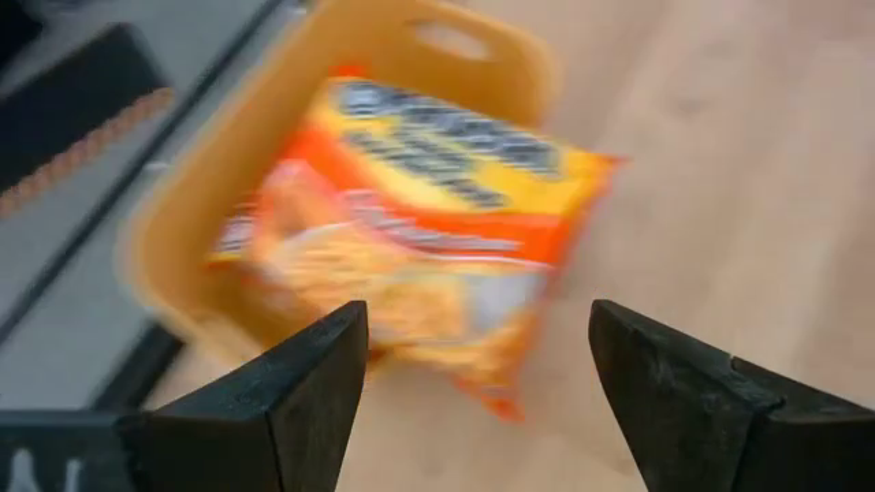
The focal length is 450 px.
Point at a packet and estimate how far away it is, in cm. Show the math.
Position in the image: (424, 204)
Opposite edges: (267, 179), (547, 284)
Size in pixels = sqrt((547 - 267)^2 + (284 - 179)^2) = 299 px
True size: about 11.9 cm
Depth = focal length * true size / size in pixels = 450 * 11.9 / 299 = 17.9 cm
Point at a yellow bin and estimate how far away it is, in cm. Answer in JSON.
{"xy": [357, 32], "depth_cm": 25.3}
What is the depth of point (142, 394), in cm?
25.9
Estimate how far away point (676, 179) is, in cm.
25.9
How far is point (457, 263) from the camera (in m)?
0.165
